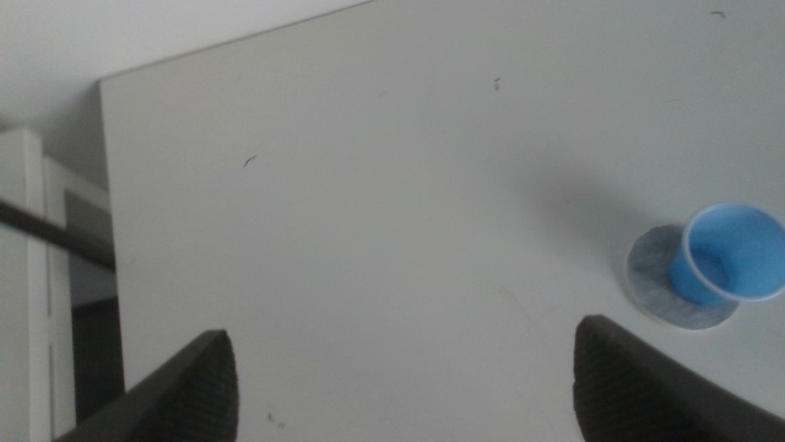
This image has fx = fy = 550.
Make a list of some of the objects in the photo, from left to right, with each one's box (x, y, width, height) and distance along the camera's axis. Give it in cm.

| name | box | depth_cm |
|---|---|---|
| gray round coaster | [627, 225, 111, 105] | 44.7 |
| blue plastic cup | [668, 203, 117, 103] | 41.9 |

